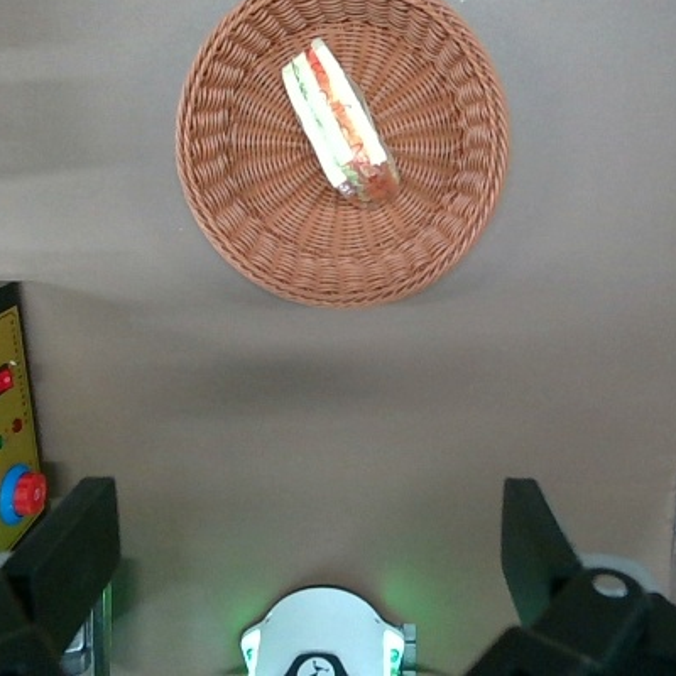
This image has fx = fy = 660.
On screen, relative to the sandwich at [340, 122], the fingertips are lower.
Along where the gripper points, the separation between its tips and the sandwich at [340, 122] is 387 millimeters.
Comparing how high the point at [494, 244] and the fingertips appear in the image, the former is higher.
